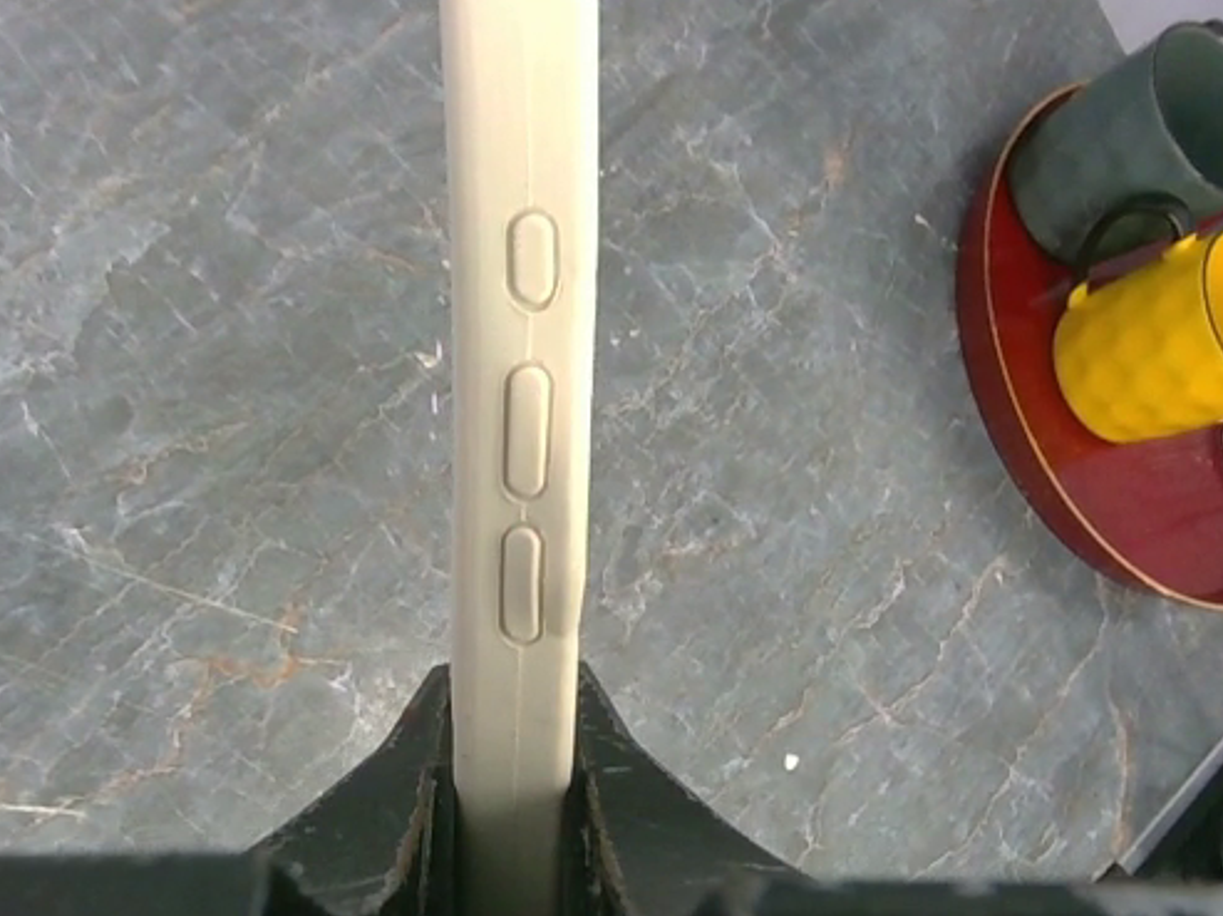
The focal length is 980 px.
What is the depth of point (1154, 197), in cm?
45.4
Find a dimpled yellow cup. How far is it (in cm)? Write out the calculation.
Position in the image: (1191, 341)
Endpoints: (1163, 255), (1206, 426)
Size in the image = √((1206 - 1163)² + (426 - 255)²) = 176 px
Physical size ≈ 8.5 cm
Depth = focal length × physical size / size in the image = 980 × 8.5 / 176 = 47.3 cm
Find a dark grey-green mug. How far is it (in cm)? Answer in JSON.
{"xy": [1174, 122], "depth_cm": 47.3}
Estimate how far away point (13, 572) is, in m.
0.311
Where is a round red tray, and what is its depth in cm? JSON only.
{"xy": [1152, 510], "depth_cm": 52.8}
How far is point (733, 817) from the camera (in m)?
0.400
